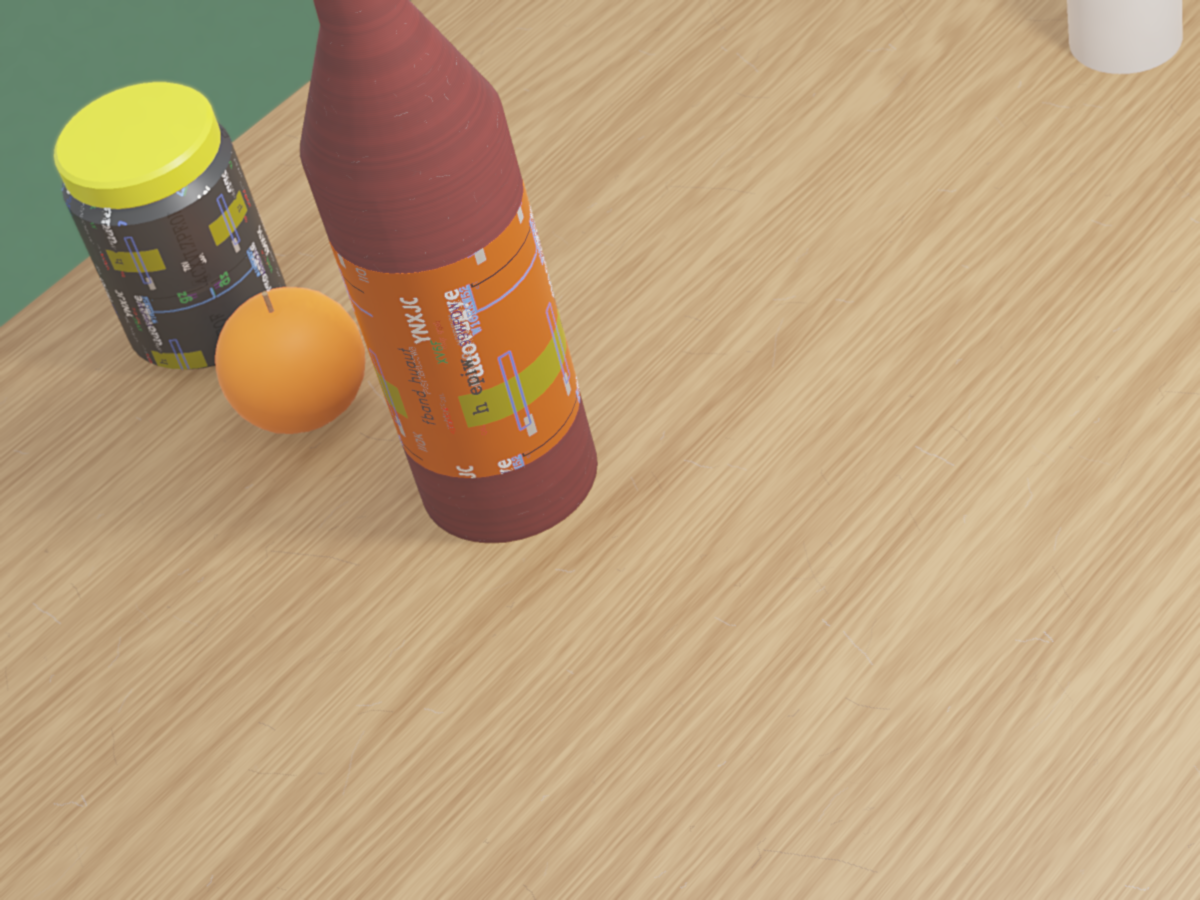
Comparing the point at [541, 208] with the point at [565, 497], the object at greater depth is the point at [541, 208].
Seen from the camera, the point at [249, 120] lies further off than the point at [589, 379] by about 172.0cm.
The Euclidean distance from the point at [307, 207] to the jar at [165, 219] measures 14.4cm.
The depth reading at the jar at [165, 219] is 98.7cm.
